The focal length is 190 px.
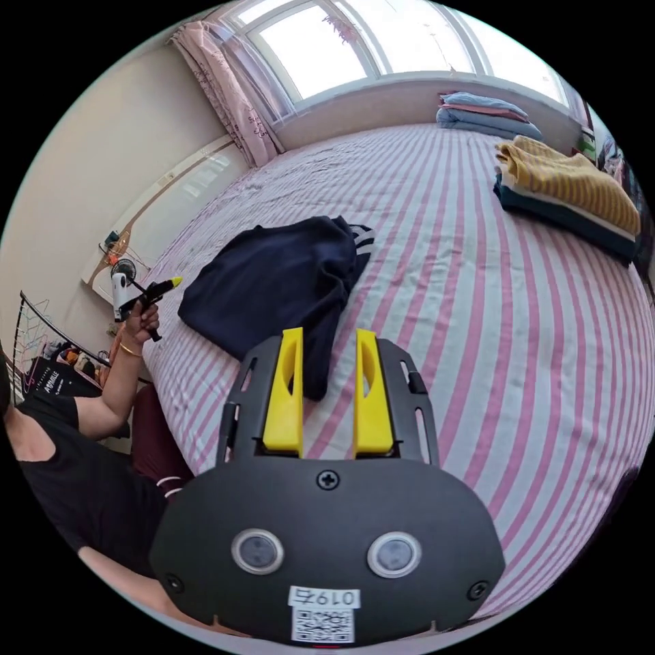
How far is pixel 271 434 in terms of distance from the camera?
61mm

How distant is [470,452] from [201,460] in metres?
0.40

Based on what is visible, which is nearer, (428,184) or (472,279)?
(472,279)

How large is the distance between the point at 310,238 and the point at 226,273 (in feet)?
0.84

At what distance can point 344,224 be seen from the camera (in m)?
0.35

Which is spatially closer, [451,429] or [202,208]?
[451,429]

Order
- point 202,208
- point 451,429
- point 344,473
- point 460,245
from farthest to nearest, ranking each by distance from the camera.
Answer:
point 202,208 → point 460,245 → point 451,429 → point 344,473

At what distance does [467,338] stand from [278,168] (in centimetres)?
175.2

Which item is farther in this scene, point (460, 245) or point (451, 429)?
point (460, 245)

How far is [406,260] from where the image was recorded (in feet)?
0.93

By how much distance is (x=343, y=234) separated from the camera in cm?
33.5

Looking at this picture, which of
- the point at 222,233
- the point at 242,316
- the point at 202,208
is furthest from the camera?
the point at 202,208

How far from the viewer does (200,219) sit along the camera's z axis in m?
1.33

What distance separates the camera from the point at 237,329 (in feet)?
1.14

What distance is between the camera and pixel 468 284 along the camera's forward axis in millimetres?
219

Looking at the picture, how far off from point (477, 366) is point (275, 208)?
812 mm

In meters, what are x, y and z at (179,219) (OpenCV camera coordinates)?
(-1.464, -1.090, 1.310)

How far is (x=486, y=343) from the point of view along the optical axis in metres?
0.18

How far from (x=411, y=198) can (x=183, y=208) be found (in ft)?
6.86

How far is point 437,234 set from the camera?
281 millimetres

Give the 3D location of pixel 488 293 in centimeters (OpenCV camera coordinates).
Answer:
(21.3, -5.2, 20.1)

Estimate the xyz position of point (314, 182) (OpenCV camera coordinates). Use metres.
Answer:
(-0.061, -0.608, 0.639)
